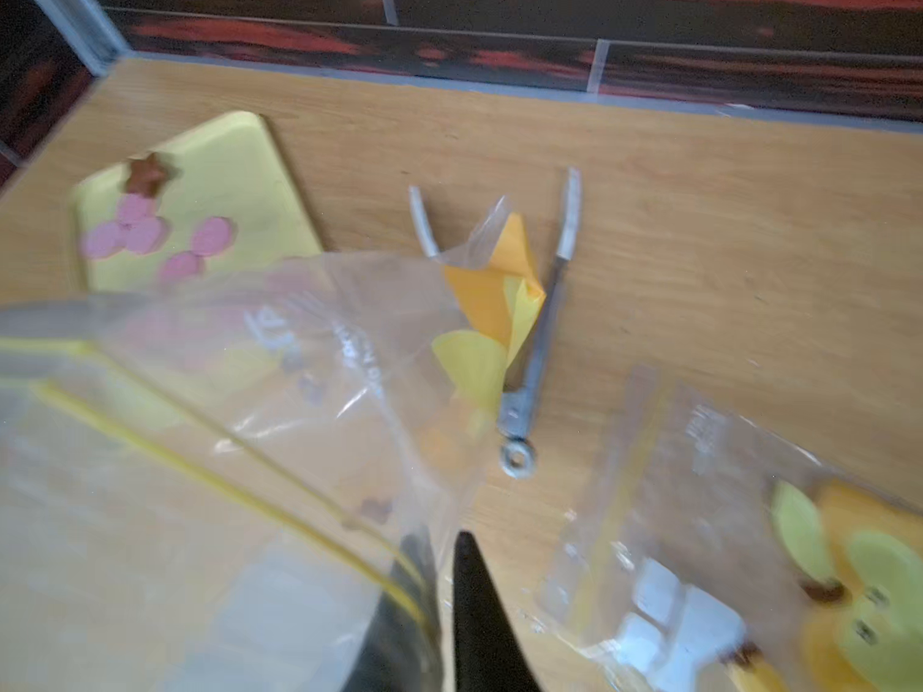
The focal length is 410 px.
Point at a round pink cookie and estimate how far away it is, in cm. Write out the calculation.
Position in the image: (144, 236)
Opposite edges: (124, 246), (167, 226)
Size in the image = √((167 − 124)² + (246 − 226)²) = 47 px
Actual size ≈ 4.6 cm
Distance from the camera = focal length × actual size ÷ size in the image = 410 × 4.6 ÷ 47 = 40.1 cm
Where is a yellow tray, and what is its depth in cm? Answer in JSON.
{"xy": [230, 177], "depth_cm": 44.5}
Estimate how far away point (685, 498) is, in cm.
26.6
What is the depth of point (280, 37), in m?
0.510
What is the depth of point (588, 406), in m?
0.298
